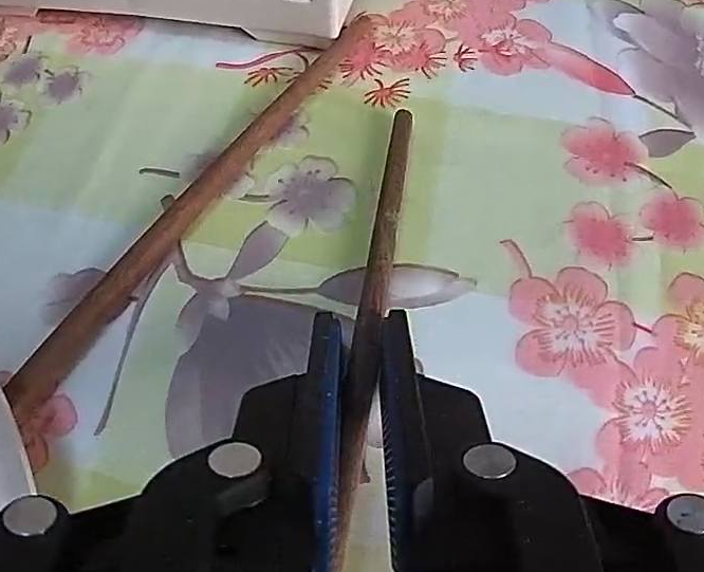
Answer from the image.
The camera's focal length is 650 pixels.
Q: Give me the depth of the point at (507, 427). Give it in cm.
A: around 13 centimetres
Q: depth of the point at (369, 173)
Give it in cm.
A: around 16 centimetres
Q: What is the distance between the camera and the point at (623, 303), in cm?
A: around 14 centimetres
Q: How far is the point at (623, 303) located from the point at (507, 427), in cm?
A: around 4 centimetres
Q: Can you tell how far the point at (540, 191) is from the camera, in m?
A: around 0.16 metres
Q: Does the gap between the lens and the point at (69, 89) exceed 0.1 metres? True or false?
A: true
